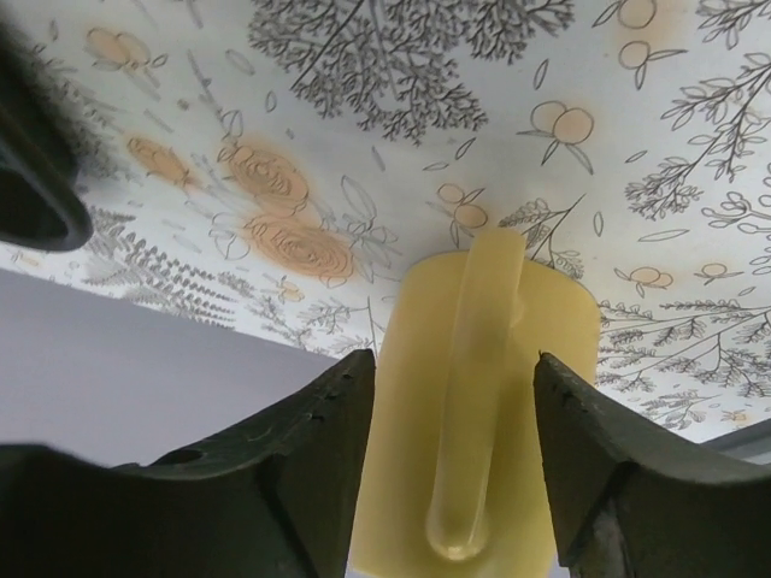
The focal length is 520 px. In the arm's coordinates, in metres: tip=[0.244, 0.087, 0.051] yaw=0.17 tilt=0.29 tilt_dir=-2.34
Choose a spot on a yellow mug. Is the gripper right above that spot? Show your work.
Yellow mug: at (452, 512)
Spot straight below the gripper: (452, 359)
Gap right in the picture ≈ 0.010 m
Gap up in the picture ≈ -0.003 m
Picture right, in the arm's axes = (cos(yaw), sin(yaw)) = (cos(0.17), sin(0.17)) = (0.986, 0.169)
Picture up, in the arm's axes = (-sin(yaw), cos(yaw)) = (-0.169, 0.986)
Move = gap right × picture right + gap up × picture up = 0.010 × (0.986, 0.169) + (-0.003) × (-0.169, 0.986) = (0.010, -0.001) m
New position = tip + move = (0.244, 0.087) + (0.010, -0.001) = (0.254, 0.086) m
Length of the move = √(0.010² + (-0.001)²) = 0.010 m
Lined up (within 0.02 m)? 0.010 < 0.02, so yes
